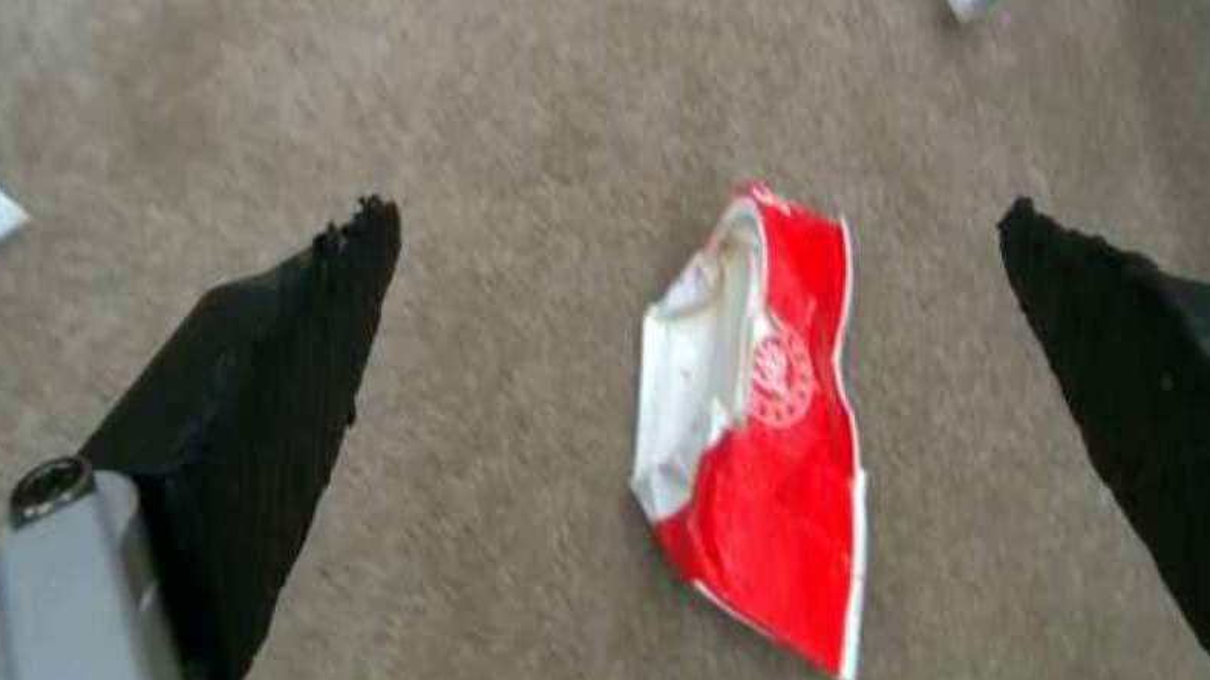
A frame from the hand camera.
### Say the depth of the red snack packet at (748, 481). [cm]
28.9 centimetres.

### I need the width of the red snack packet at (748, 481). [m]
0.094 metres.

